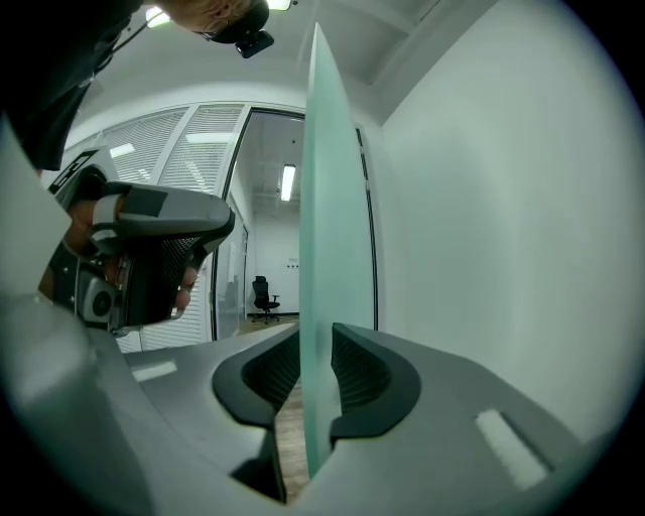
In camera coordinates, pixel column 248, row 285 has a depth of 328 cm.
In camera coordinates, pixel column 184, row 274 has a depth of 10 cm.
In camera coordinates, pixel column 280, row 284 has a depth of 365 cm.
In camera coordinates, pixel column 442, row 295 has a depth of 61 cm.
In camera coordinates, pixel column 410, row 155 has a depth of 76 cm.
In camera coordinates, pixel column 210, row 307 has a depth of 55 cm.
